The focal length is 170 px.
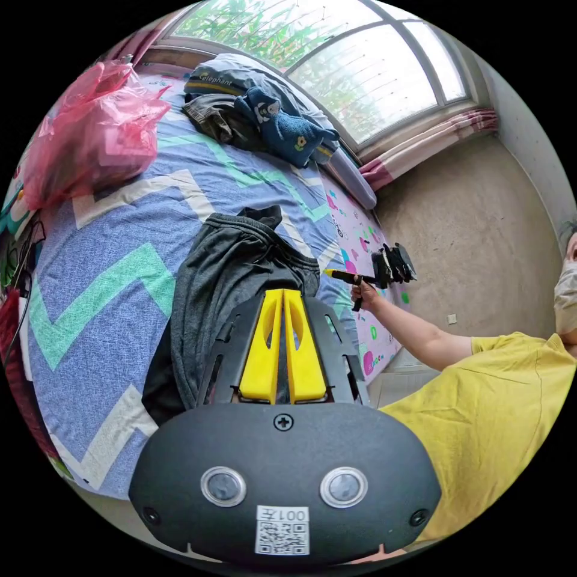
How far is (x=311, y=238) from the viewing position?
539mm

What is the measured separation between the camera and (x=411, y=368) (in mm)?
1306

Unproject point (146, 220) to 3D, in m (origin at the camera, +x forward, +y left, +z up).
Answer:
(0.209, 0.247, 0.123)

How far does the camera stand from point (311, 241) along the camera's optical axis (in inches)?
20.92

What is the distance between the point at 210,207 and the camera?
11.93 inches

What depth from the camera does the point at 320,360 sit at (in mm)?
74

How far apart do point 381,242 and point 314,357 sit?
1771 mm

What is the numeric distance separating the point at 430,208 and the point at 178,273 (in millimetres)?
1993

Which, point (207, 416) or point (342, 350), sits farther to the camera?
point (342, 350)

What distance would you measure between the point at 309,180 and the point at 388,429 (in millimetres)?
845

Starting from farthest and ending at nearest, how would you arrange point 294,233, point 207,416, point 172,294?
1. point 294,233
2. point 172,294
3. point 207,416

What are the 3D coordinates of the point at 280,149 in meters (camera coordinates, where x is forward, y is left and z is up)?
(0.498, 0.039, 0.534)

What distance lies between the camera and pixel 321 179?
0.923 meters

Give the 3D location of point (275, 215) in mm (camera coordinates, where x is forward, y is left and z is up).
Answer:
(365, 35, 179)

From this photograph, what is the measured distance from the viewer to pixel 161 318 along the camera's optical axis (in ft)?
0.660

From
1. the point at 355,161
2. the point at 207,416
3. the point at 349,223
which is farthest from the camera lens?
the point at 355,161

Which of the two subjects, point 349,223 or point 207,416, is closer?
point 207,416

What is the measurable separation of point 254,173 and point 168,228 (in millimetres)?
324

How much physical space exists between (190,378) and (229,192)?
0.392m

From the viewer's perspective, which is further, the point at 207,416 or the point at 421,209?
the point at 421,209

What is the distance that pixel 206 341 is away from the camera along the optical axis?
217 millimetres

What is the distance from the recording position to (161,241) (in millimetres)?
225

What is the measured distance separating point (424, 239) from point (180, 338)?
1.897 m
